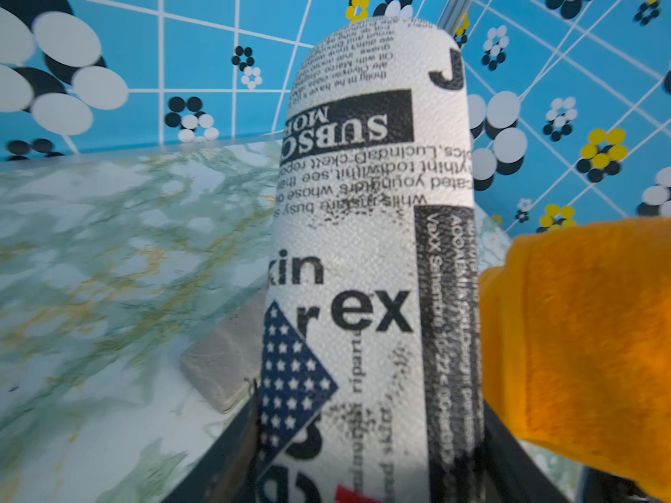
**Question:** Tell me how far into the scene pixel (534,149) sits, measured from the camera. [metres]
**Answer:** roughly 0.599 metres

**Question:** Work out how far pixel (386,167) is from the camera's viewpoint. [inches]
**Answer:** roughly 3.2 inches

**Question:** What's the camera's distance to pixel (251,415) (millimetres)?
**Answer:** roughly 83 millimetres

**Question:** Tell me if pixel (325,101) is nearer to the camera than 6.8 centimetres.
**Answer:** no

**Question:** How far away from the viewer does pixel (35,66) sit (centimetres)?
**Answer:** roughly 36.5 centimetres

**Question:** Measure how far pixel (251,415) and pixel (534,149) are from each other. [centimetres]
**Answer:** roughly 75.3 centimetres

